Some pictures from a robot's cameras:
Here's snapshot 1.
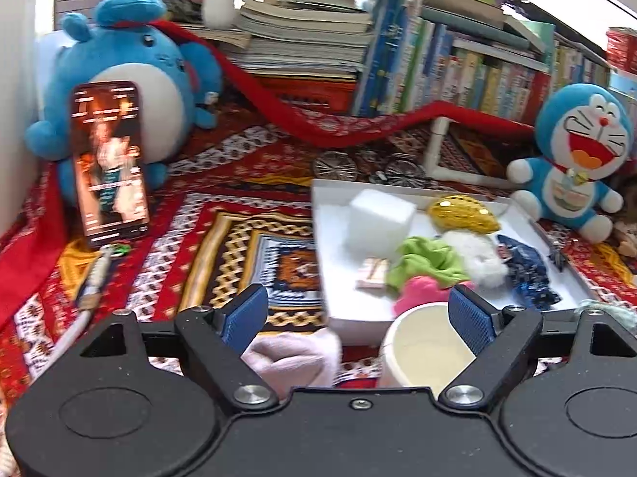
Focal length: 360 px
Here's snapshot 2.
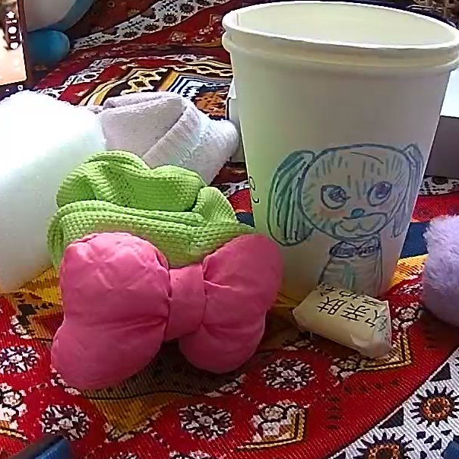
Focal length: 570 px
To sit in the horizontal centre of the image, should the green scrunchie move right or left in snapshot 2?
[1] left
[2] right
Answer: [2]
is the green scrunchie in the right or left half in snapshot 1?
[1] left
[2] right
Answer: [2]
